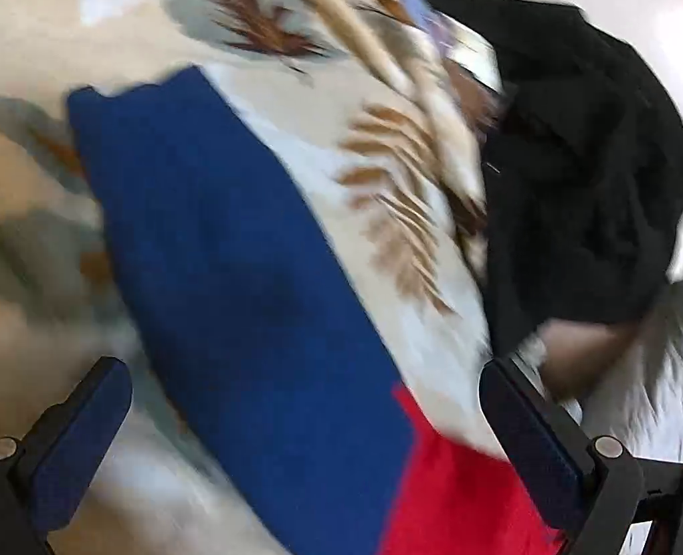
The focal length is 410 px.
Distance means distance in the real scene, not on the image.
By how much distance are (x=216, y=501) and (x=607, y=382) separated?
0.49 m

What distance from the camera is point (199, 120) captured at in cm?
15.5

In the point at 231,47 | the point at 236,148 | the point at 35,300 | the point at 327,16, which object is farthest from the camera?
the point at 327,16

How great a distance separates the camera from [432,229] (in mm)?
299

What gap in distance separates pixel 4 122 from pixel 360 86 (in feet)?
0.75

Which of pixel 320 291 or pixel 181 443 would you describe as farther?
pixel 320 291

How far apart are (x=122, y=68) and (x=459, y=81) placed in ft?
1.07

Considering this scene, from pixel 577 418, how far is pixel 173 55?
511 millimetres

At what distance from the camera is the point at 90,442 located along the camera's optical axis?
77 millimetres

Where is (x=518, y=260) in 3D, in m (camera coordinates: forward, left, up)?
(0.367, -0.170, 0.013)

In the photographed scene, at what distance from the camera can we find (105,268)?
0.11 metres

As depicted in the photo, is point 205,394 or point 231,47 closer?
point 205,394

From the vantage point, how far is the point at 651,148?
1.520 feet

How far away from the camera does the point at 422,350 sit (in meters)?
0.25

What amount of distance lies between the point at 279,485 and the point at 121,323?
77 mm

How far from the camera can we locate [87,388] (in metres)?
0.08

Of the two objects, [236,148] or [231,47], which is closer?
[236,148]

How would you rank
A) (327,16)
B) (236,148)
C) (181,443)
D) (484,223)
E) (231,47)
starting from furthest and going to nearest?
(484,223) > (327,16) > (231,47) > (236,148) > (181,443)

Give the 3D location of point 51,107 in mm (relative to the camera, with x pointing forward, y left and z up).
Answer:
(106, 99, 57)

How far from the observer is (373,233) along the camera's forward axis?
0.774 ft

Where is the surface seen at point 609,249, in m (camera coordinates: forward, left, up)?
(0.377, -0.292, 0.024)

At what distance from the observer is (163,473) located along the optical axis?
105 mm

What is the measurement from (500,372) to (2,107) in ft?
0.56
